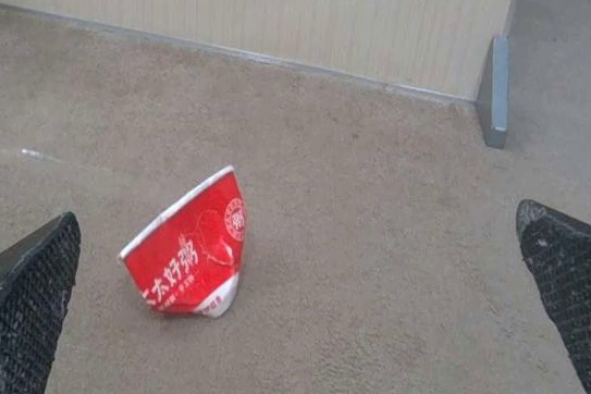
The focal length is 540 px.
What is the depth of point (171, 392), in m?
0.512
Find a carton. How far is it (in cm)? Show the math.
Pixel: (192, 253)
Edges: (143, 300), (245, 223)
Size in the image = √((245 − 143)² + (300 − 223)²) = 128 px
True size ≈ 13.3 cm
Depth = focal length × true size / size in the image = 540 × 13.3 / 128 = 56.1 cm
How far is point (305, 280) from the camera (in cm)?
63.4
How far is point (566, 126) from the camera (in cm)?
100.3
